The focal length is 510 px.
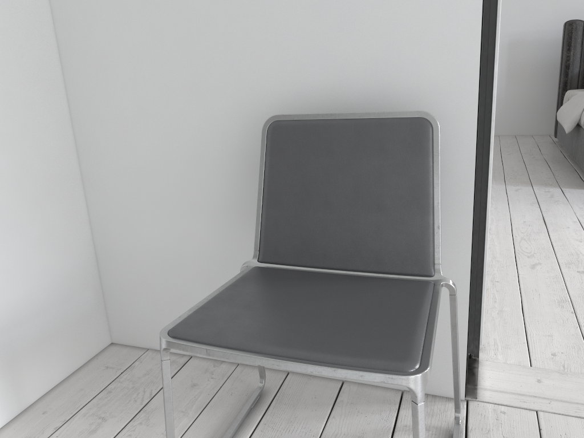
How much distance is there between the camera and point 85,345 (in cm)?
169

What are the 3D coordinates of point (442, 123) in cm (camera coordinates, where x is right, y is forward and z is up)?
(36, 120, 22)

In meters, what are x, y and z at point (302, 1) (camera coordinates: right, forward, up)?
(0.03, 1.23, 0.53)

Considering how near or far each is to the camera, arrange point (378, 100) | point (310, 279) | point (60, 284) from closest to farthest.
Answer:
point (310, 279), point (378, 100), point (60, 284)

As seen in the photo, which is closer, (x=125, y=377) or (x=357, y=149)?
(x=357, y=149)

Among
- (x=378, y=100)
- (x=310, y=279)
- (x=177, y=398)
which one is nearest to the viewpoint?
(x=310, y=279)

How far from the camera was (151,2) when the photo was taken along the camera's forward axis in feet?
4.50

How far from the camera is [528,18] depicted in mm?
5355

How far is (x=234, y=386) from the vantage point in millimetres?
1514

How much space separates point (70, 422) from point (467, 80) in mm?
1368

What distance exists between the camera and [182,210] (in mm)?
1535

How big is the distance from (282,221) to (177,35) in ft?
1.97

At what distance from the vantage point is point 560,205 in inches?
120

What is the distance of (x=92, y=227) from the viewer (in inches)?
66.2

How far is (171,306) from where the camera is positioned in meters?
1.66

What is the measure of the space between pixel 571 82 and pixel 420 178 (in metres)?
4.72

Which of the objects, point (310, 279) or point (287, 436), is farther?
point (287, 436)

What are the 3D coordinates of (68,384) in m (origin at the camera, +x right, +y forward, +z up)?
(-0.70, 1.58, -0.52)

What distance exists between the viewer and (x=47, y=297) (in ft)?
5.01

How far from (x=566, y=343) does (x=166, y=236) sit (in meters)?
1.33

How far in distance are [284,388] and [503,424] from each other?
60 cm

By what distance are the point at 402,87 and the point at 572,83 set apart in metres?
4.60

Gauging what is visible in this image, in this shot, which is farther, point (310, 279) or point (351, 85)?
point (351, 85)
